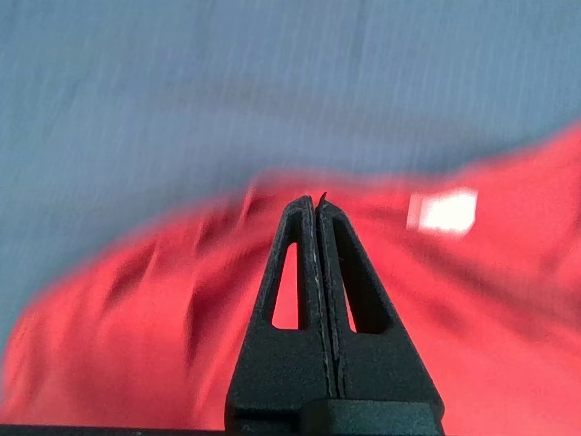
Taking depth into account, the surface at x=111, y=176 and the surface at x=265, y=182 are 7.2 centimeters apart.
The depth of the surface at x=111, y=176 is 17.7 centimeters.
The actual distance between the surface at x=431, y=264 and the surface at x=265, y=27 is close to 14.7 centimeters.
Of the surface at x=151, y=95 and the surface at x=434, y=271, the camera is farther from the surface at x=434, y=271.
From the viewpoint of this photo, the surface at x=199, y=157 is 18.6 centimeters away.
